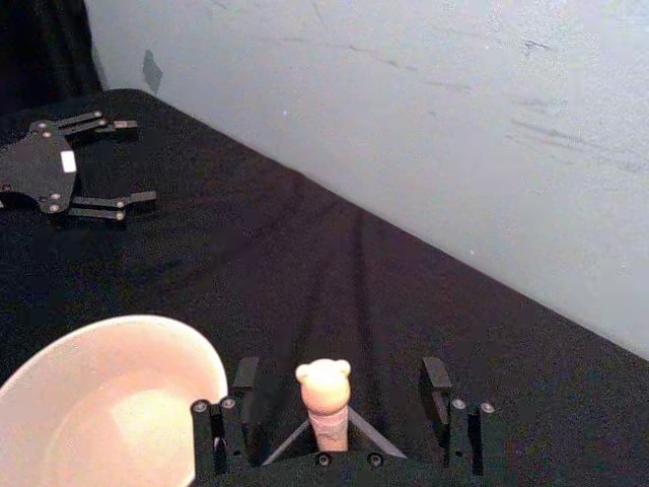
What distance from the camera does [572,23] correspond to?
0.28 m

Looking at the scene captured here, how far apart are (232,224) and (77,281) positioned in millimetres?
167

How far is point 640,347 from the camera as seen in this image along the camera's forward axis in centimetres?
36.2

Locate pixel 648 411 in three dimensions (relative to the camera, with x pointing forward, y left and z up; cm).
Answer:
(31.9, -26.2, -13.5)

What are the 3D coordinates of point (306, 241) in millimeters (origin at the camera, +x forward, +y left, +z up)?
(449, 17, 2)

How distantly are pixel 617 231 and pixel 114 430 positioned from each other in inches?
16.41

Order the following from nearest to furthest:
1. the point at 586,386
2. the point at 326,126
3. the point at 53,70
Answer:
the point at 586,386
the point at 326,126
the point at 53,70

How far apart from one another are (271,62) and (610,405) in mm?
502

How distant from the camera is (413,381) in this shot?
1.068ft

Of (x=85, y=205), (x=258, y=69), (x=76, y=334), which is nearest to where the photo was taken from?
(x=76, y=334)

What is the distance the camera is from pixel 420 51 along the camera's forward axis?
1.208 ft

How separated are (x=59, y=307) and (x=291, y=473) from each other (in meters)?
0.35

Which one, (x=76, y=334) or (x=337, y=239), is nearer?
(x=76, y=334)

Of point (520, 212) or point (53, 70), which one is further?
point (53, 70)

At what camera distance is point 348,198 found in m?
0.52

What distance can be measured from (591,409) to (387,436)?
0.17 m

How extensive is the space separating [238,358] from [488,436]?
246 mm

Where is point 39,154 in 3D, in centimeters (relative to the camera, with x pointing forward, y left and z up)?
(29.6, 21.2, 6.7)

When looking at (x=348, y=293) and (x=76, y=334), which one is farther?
(x=348, y=293)

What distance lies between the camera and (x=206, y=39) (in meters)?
0.56

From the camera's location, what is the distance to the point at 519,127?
1.123 feet

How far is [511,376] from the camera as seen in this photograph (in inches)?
13.16

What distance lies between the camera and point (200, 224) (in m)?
0.46
